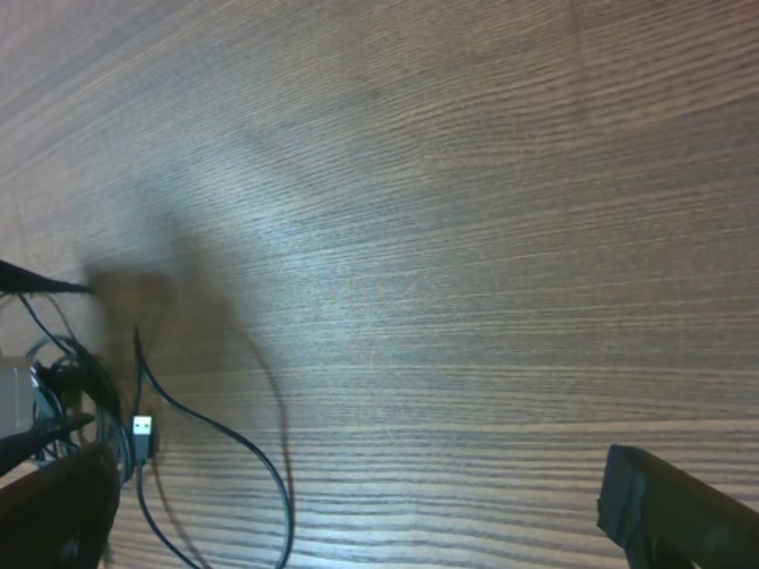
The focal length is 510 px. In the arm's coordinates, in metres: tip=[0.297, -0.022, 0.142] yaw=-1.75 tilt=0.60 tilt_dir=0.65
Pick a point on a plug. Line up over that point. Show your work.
Plug: pixel (143, 421)
Where the gripper would land: (523, 349)
Gap right in the image ≈ -0.261 m
Gap up in the image ≈ -0.074 m
Image right, in the arm's axes = (cos(yaw), sin(yaw)) = (cos(-1.75), sin(-1.75)) = (-0.178, -0.984)
Image up, in the arm's axes = (-sin(yaw), cos(yaw)) = (0.984, -0.178)
Move = gap right * image right + gap up * image up = -0.261 * (-0.178, -0.984) + (-0.074) * (0.984, -0.178) = (-0.026, 0.270) m
Goal = tip + move = (0.297, -0.022) + (-0.026, 0.270) = (0.271, 0.248) m
Length of the move = sqrt((-0.026)^2 + 0.270^2) = 0.271 m
Lined up before moving (within 0.02 m)? 0.271 >= 0.02, so no
